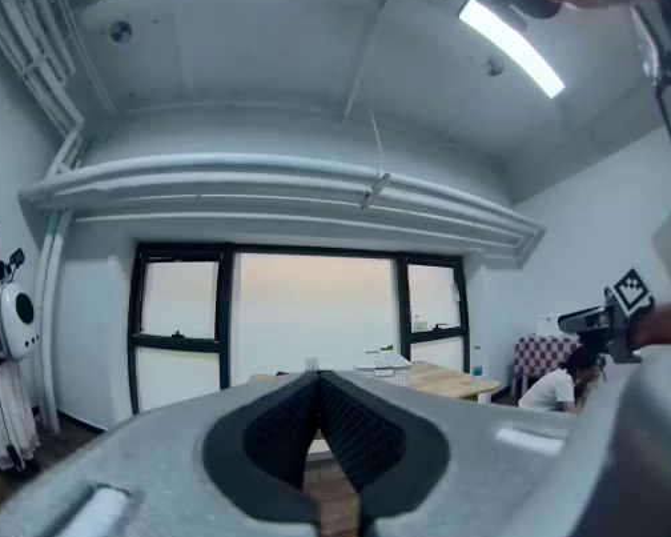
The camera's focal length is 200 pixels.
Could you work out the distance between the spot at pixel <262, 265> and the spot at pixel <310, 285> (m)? Around 0.478 meters
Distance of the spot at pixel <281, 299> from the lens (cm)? Around 173.8 centimeters
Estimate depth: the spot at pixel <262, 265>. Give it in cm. Around 175.8 centimeters
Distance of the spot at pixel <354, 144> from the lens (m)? Around 1.812 meters
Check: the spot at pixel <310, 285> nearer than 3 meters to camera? Yes
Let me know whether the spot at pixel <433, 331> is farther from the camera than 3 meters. No
